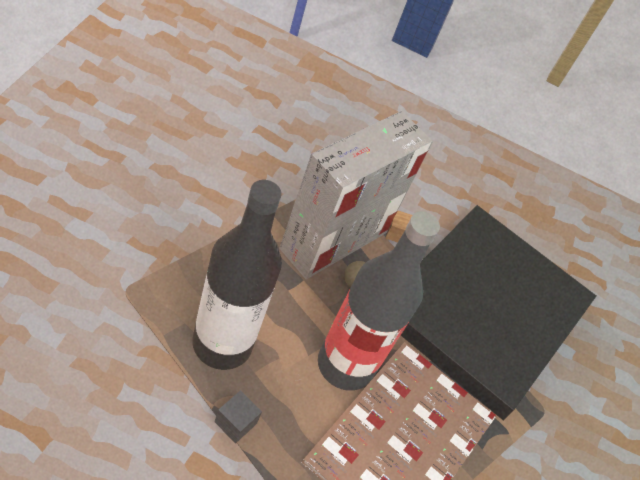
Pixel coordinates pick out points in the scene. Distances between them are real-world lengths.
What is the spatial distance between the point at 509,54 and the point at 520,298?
1779mm

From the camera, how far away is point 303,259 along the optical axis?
42.08 inches

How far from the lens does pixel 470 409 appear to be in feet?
3.334

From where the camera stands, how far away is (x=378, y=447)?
3.139ft

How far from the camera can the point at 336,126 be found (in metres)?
1.275

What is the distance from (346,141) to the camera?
0.975 m

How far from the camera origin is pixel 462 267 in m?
1.119

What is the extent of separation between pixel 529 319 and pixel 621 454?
207 mm

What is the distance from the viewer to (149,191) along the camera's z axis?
1.115 meters

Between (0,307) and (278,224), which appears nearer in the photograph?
(0,307)

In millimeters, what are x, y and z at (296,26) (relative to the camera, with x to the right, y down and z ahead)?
(-71, -647, 2440)

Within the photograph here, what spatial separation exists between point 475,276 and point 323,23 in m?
1.647

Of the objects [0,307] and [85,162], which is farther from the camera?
[85,162]

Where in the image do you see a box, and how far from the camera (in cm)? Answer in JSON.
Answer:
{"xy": [352, 192], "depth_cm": 96.1}

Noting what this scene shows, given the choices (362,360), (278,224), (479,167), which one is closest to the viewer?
(362,360)

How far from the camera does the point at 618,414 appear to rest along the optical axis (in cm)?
108.1

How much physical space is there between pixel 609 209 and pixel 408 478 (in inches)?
24.21

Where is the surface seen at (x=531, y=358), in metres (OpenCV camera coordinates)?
(0.278, 0.155, 1.057)
